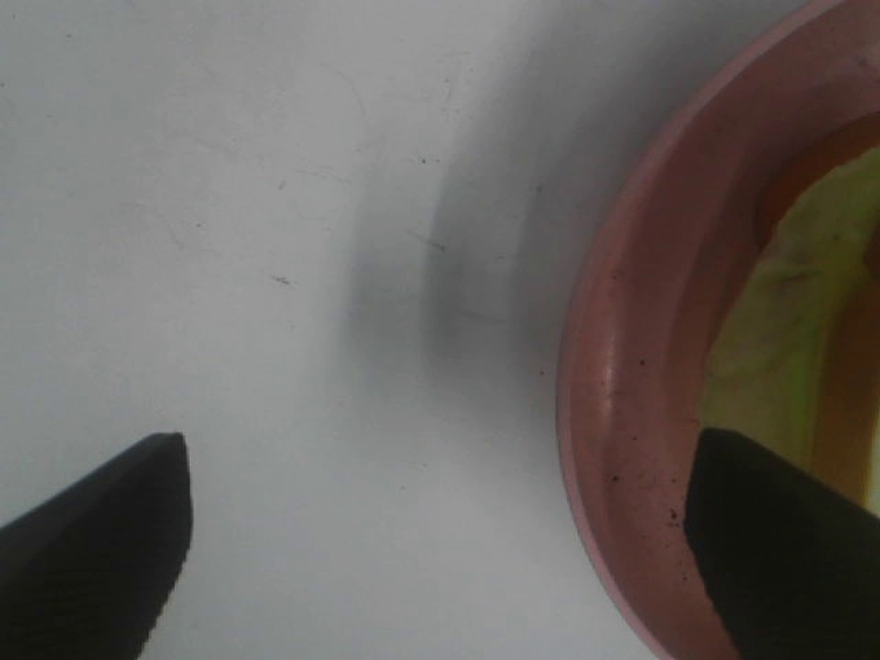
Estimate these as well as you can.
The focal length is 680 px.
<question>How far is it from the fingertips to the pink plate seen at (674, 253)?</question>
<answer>About 101 millimetres.</answer>
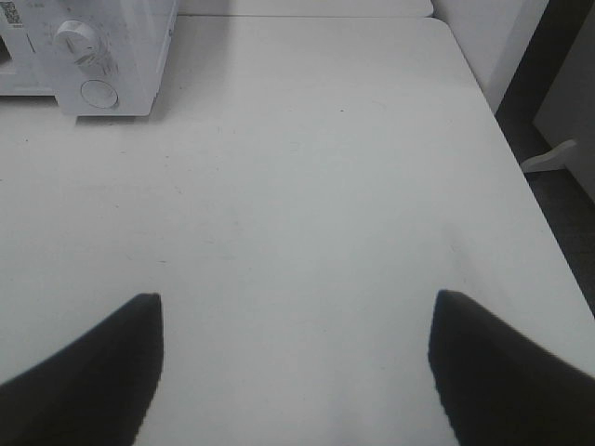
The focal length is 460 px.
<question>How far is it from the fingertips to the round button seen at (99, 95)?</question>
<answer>About 443 millimetres.</answer>
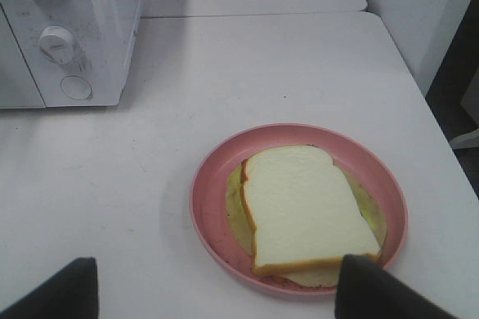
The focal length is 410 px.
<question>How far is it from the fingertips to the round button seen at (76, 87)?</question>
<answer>About 440 millimetres.</answer>
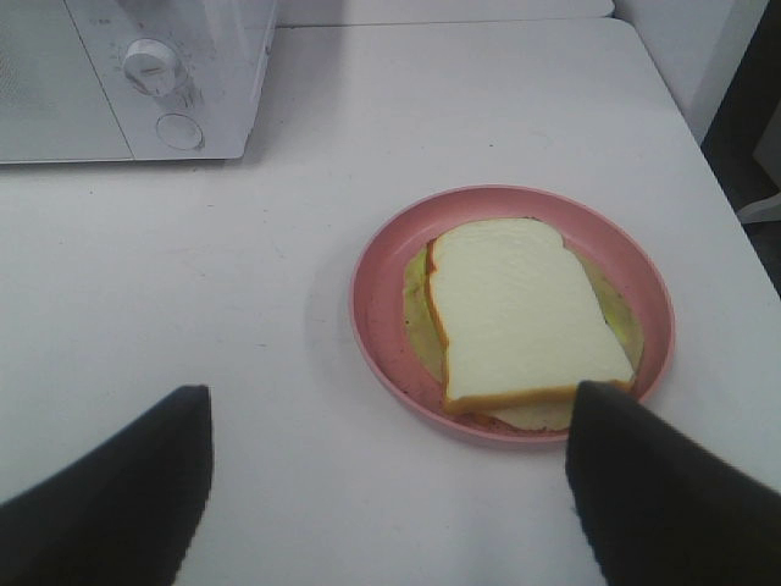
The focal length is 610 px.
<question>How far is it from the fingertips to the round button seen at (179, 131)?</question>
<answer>About 440 millimetres.</answer>
